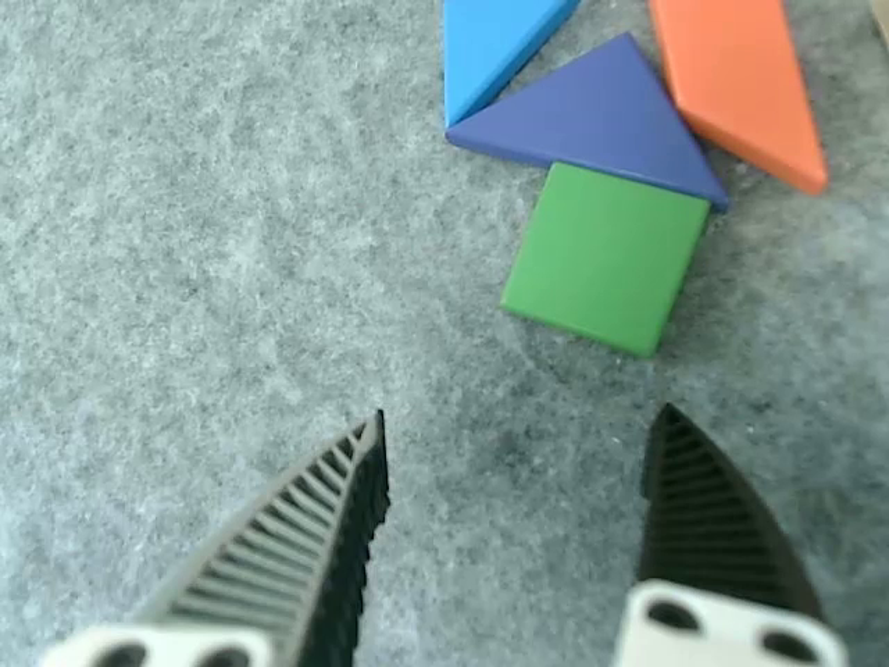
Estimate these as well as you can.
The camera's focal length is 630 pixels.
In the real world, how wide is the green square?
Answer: 1.2 in.
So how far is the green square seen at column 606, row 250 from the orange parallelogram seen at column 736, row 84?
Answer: 1.5 in.
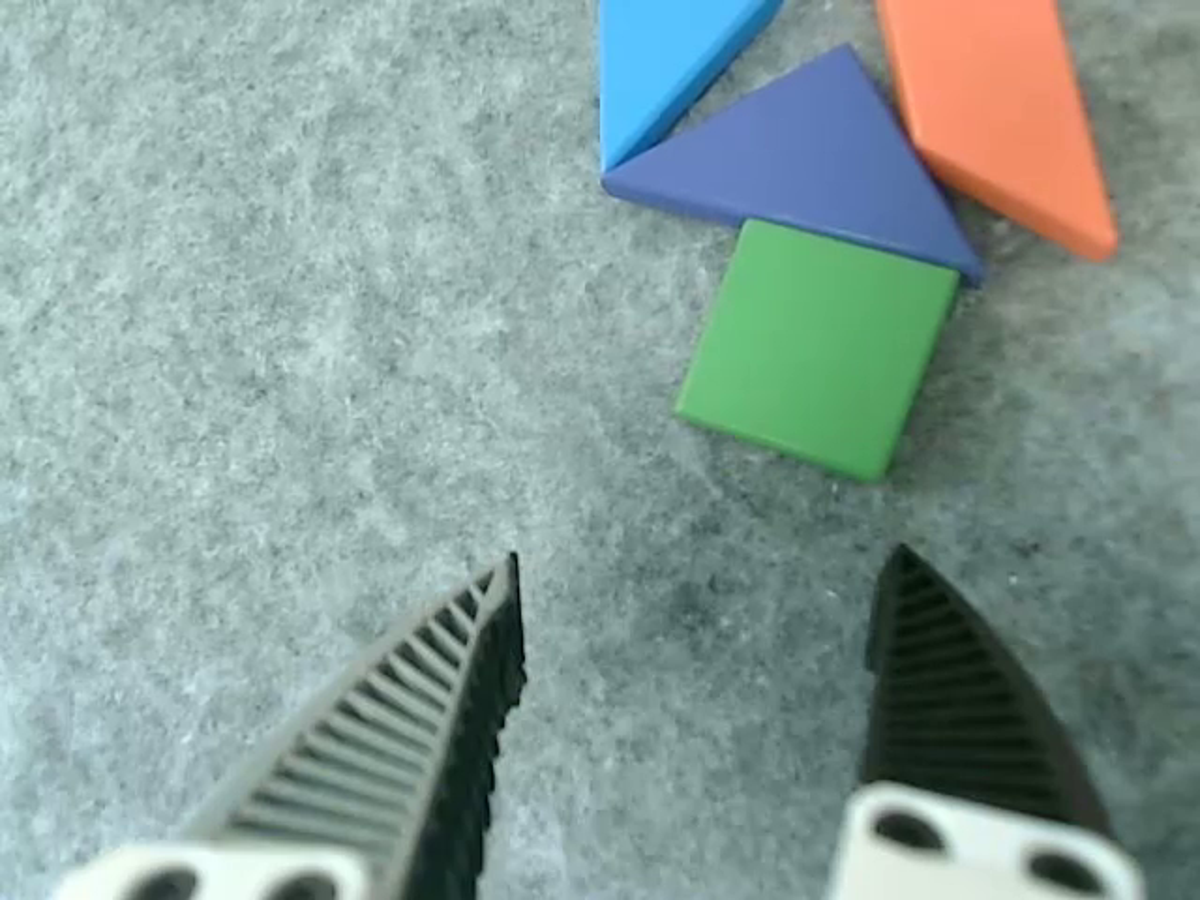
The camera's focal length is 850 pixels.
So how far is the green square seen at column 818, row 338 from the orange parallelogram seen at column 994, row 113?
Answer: 1.5 in.
